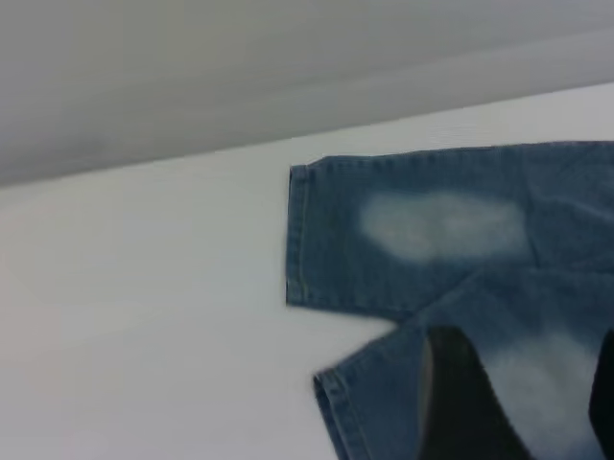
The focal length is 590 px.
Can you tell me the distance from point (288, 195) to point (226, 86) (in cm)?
16.5

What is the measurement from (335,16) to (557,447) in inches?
19.20

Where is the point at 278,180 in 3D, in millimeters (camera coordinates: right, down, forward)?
(-40, -65, 679)

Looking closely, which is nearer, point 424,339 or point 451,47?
point 424,339

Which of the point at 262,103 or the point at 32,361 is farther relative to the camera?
the point at 262,103

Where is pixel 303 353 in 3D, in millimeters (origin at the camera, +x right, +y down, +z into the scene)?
(-9, 106, 537)

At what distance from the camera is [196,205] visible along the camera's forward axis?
65.9cm

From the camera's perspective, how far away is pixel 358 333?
1.799 ft

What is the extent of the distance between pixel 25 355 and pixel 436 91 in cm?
56.6

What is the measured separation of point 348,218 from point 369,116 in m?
0.201

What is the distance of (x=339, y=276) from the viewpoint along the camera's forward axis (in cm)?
58.8

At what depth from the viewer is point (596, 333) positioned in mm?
528

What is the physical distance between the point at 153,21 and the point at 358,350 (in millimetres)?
408

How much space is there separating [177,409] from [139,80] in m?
0.387

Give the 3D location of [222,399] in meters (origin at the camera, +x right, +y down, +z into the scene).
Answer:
(-0.079, 0.141, 0.512)

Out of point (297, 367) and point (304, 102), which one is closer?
point (297, 367)

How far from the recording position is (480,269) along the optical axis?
1.906ft

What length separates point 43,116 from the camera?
2.309 feet

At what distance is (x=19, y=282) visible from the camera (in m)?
0.600

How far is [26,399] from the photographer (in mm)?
519

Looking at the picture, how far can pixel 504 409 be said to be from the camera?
48.9cm
